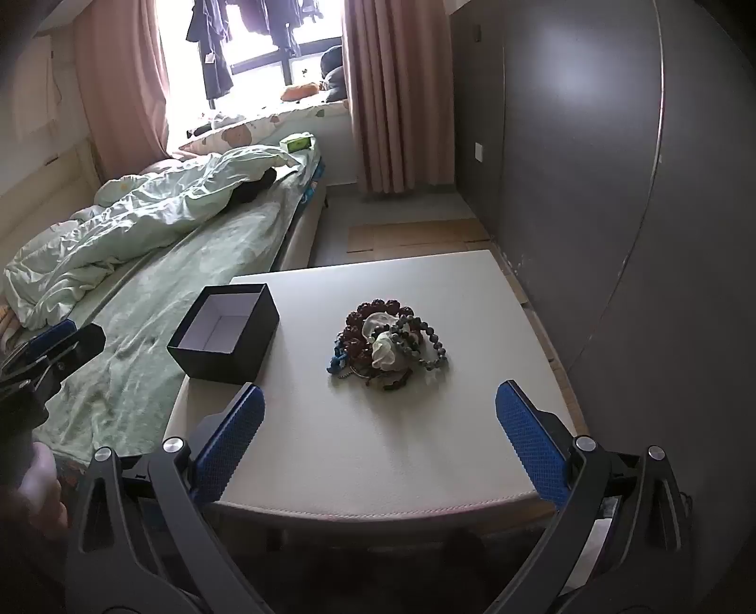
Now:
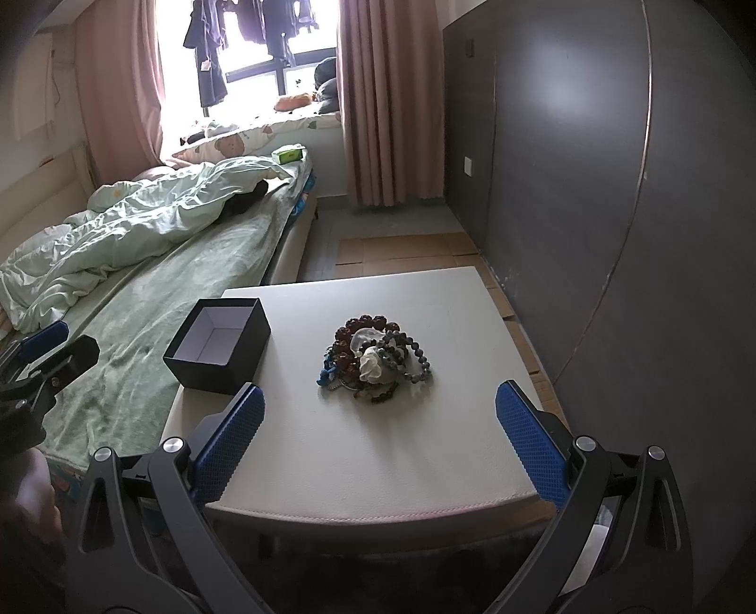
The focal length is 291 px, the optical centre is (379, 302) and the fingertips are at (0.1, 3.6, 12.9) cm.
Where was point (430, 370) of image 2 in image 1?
[445, 357]
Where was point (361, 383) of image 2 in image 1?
[373, 370]
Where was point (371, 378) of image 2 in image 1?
[383, 364]
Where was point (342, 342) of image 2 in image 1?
[353, 328]
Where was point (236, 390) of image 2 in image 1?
[237, 388]
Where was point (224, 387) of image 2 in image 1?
[230, 376]
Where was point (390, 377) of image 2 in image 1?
[403, 364]
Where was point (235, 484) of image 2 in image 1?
[237, 481]
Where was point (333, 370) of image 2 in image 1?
[344, 356]
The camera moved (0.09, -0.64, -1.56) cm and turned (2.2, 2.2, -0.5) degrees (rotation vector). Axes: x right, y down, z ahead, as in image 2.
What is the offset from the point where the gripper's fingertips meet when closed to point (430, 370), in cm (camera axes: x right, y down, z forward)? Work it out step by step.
Match in image 1: (445, 357)
Lens distortion: small
With the camera's turn undone = (445, 357) rotated by (-2.2, -2.2, 0.5) degrees = (433, 369)
Disparity in x = 433 - 430 = 3 px, too small to triangulate
Depth: about 32.6 cm
Right of the camera: about 5.9 cm
Down from the camera: about 7.9 cm
Offset = (right, down, depth) - fingertips = (5.9, 7.9, 32.6) - (0.1, 3.6, 12.9) = (5.8, 4.3, 19.7) cm
Between the fingers? no
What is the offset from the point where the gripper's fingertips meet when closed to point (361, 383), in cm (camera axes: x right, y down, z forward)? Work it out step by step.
Match in image 1: (373, 370)
Lens distortion: small
With the camera's turn undone = (373, 370) rotated by (-2.2, -2.2, 0.5) degrees = (361, 382)
Disparity in y = 382 - 383 = -1 px, too small to triangulate
Depth: about 30.9 cm
Right of the camera: about -1.9 cm
Down from the camera: about 8.8 cm
Offset = (right, down, depth) - fingertips = (-1.9, 8.8, 30.9) - (0.1, 3.6, 12.9) = (-2.0, 5.2, 18.0) cm
Between the fingers? no
